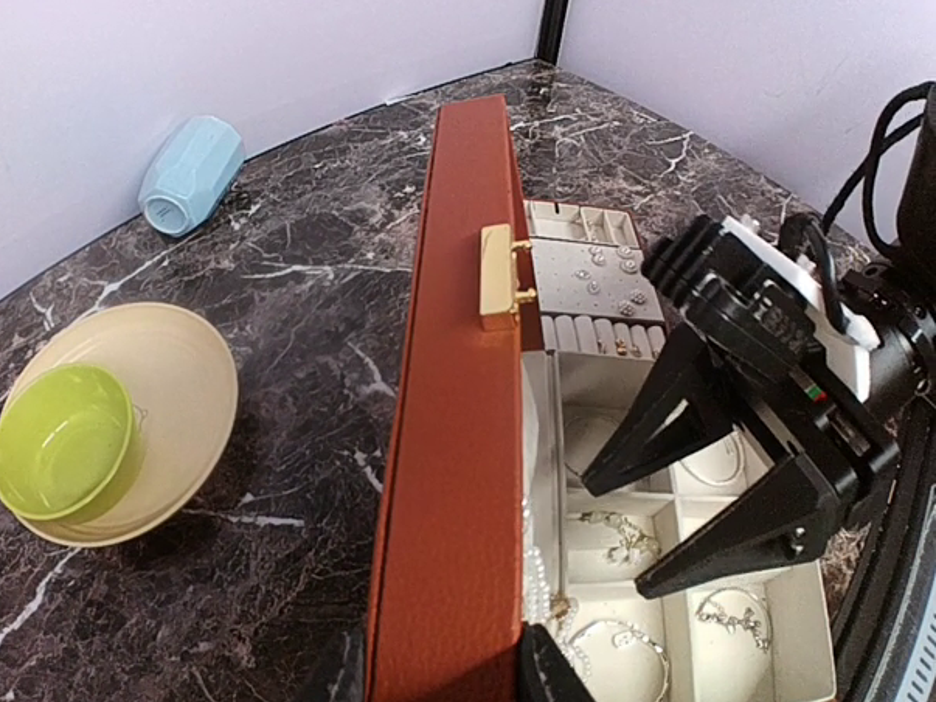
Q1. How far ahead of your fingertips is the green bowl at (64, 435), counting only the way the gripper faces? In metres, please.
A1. 0.205m

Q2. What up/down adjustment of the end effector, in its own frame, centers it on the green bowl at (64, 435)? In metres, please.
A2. 0.085m down

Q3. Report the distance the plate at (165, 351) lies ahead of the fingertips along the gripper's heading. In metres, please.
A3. 0.282m

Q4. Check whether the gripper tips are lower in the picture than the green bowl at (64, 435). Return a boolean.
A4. true

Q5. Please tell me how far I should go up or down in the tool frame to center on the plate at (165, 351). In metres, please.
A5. 0.053m down

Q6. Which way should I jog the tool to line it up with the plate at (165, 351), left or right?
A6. left

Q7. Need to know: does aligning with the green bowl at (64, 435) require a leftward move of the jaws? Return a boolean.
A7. true

